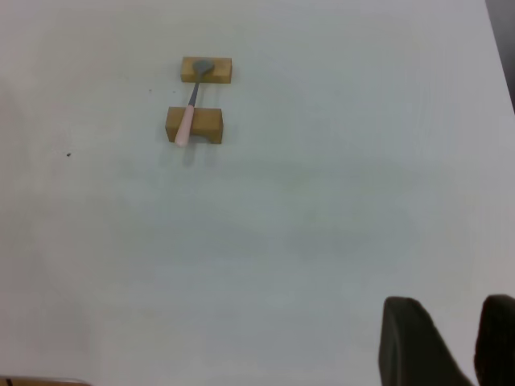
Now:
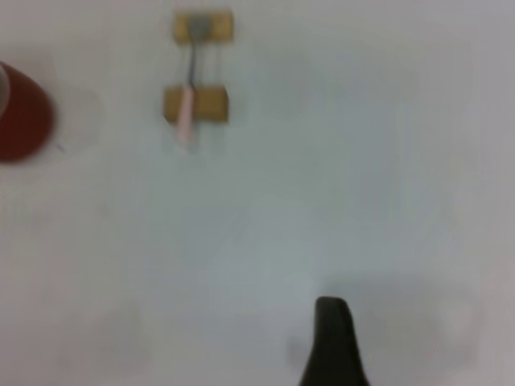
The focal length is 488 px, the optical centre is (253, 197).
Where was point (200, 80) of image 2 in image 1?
[200, 109]
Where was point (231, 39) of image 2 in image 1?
[229, 82]
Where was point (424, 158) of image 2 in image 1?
[395, 181]
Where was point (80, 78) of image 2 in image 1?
[93, 101]
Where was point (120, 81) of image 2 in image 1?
[128, 106]
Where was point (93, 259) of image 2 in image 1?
[82, 249]
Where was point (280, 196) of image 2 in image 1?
[265, 205]
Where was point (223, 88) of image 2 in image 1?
[220, 111]
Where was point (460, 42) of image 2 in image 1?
[424, 97]
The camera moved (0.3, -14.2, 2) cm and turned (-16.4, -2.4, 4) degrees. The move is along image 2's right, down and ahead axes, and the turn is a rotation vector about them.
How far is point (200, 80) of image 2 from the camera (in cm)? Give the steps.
Match in image 1: (200, 109)
Lens distortion: small
Without the rotation = (200, 109) rotated by (16.4, 2.4, -4) degrees = (205, -43)
Disparity in y = -43 - 80 = -123 px
Pixels from centre = -43 - 197 = -240 px
Depth = (focal length × move down - pixels from centre × move ahead) / disparity = (488 × (-14.2) - (-240) × 2) / (-123) = (-6929.6 - (-480)) / (-123) = -6449.6 / (-123) = 52.4 cm
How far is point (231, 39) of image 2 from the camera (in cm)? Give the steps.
Match in image 1: (229, 82)
Lens distortion: small
Without the rotation = (229, 82) rotated by (16.4, 2.4, -4) degrees = (234, -79)
Disparity in y = -79 - 39 = -118 px
Pixels from centre = -79 - 197 = -276 px
Depth = (focal length × move down - pixels from centre × move ahead) / disparity = (488 × (-14.2) - (-276) × 2) / (-118) = (-6929.6 - (-552)) / (-118) = -6377.6 / (-118) = 54.0 cm
